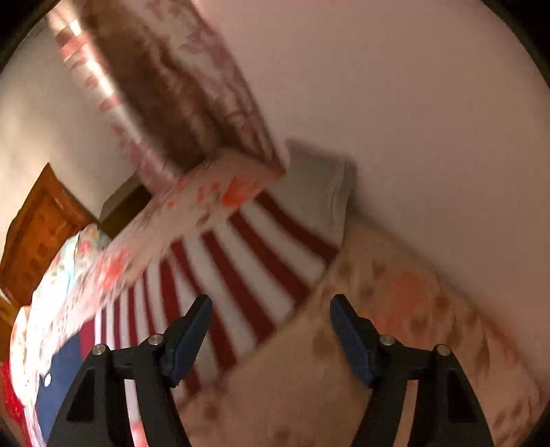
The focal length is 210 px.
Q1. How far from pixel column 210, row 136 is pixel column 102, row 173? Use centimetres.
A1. It's about 144.3 cm.

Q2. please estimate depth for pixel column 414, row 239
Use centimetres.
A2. 11.9 cm, roughly.

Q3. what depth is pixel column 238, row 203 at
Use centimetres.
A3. Somewhere near 23.1 cm.

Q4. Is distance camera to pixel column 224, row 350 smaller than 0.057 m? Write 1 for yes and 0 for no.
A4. 0

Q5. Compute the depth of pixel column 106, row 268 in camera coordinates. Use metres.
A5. Roughly 0.269 m.

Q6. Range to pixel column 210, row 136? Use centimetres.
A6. About 31.9 cm.

